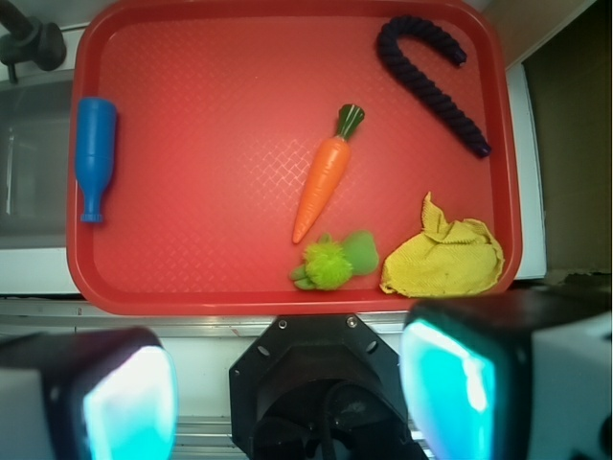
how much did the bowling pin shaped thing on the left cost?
can't tell from the photo
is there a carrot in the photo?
yes, there's a carrot lying near the middle.
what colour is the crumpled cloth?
yellow
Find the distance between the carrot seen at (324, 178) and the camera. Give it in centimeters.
27.0
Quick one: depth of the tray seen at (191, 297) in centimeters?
27.7
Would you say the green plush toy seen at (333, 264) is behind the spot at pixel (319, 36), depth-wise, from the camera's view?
No
